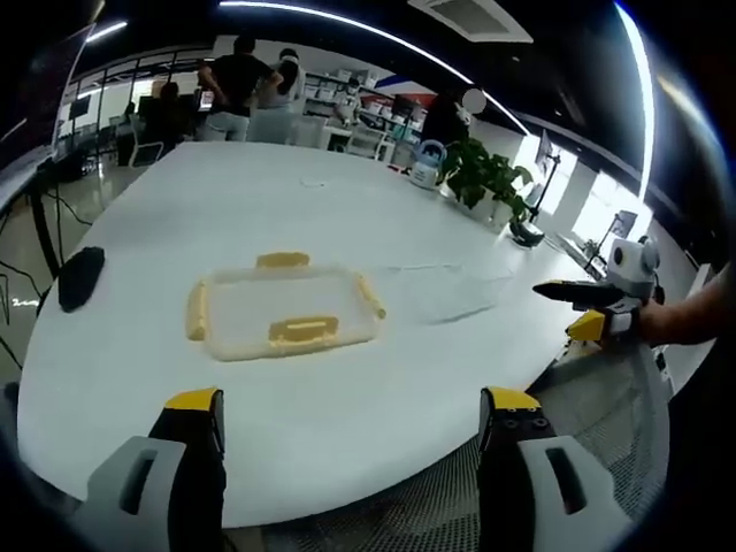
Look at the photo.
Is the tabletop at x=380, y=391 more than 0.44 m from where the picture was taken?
No
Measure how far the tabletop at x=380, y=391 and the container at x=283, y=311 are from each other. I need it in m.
0.121 m
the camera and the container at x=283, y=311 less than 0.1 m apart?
No
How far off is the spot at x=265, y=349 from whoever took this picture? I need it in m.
0.194 m
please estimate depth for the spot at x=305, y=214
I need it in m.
0.414 m
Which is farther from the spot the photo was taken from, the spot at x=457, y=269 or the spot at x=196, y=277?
The spot at x=457, y=269
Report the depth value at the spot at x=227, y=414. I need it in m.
0.138 m
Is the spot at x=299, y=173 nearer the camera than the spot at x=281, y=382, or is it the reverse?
The spot at x=281, y=382
